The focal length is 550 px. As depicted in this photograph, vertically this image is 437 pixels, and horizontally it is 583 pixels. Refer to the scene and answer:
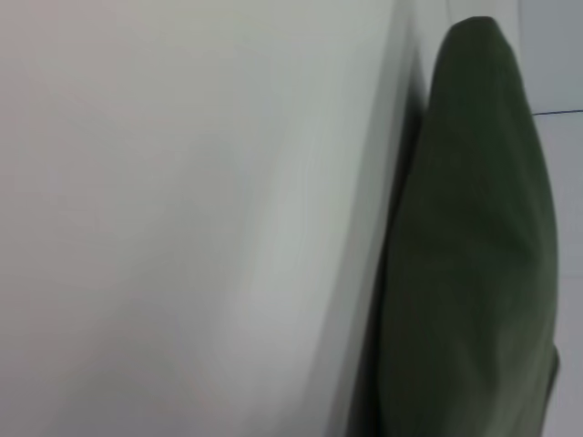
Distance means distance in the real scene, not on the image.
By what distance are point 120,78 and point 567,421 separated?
93.2 cm

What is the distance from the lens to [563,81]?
43.76 inches

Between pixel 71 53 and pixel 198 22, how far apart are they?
0.040 m

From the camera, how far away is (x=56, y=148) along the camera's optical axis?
0.295 ft

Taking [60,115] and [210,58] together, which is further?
[210,58]

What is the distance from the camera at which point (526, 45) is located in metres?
1.063

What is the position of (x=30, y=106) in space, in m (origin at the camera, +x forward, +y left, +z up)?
(0.086, 0.039, 0.018)

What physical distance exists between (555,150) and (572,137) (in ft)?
0.143

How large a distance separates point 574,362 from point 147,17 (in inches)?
37.88

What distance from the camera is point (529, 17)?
1013 millimetres

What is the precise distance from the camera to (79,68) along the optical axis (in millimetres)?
95

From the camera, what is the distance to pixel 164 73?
0.376ft

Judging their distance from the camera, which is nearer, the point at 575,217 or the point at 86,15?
the point at 86,15

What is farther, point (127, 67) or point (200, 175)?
point (200, 175)

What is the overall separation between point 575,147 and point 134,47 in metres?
1.188

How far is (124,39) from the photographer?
10.4cm

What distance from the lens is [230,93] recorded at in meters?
0.138

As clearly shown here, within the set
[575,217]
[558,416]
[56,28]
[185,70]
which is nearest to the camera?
[56,28]

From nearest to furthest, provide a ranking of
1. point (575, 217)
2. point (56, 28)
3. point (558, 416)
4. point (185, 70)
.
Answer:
point (56, 28) < point (185, 70) < point (558, 416) < point (575, 217)

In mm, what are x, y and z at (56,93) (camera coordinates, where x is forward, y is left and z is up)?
(90, 37, 21)

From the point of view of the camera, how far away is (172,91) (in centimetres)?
11.7

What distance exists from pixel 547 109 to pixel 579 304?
1.457ft

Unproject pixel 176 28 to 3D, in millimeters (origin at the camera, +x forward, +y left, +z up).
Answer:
(118, 23, 41)
